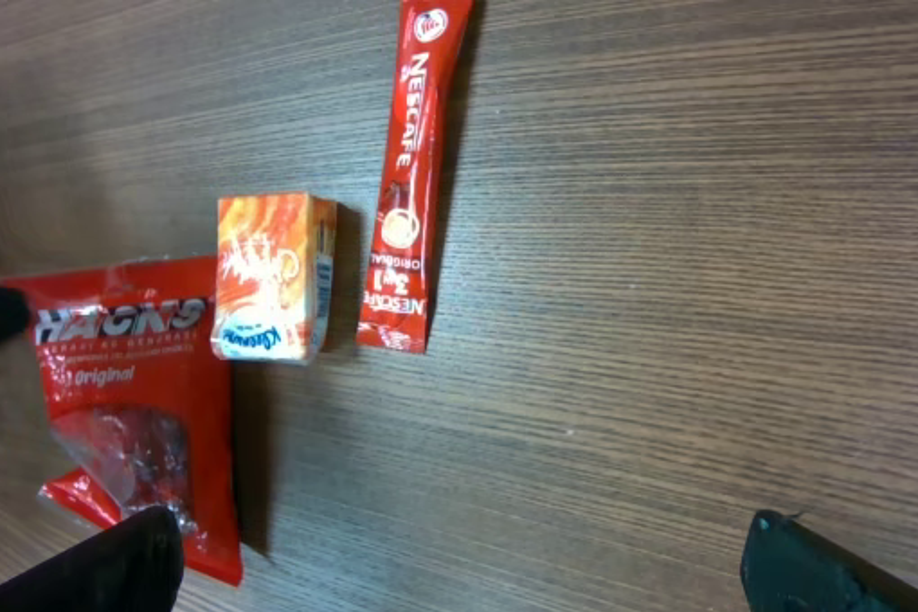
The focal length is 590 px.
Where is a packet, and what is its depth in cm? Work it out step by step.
Location: (134, 375)
Edge pixels: (58, 439), (229, 418)
Span in pixels = sqrt((229 - 58)^2 + (439 - 418)^2) = 172 px
Physical span: about 8.1 cm
Depth = focal length * physical span / span in pixels = 590 * 8.1 / 172 = 27.8 cm
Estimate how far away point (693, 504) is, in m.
0.208
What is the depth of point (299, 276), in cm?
24.7
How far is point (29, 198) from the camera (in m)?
0.381
